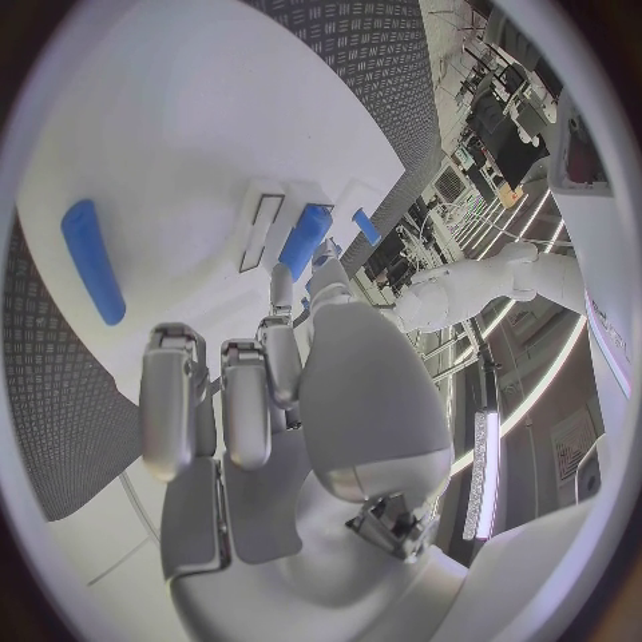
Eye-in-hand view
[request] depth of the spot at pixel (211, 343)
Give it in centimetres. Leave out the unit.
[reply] 19.1
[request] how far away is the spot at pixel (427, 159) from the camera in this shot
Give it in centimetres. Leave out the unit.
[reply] 28.1
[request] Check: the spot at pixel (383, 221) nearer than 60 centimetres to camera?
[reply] Yes
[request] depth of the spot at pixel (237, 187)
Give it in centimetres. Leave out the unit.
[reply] 8.4
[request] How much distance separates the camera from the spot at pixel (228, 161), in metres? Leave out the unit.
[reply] 0.068
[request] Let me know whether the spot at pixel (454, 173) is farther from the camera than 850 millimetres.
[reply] Yes
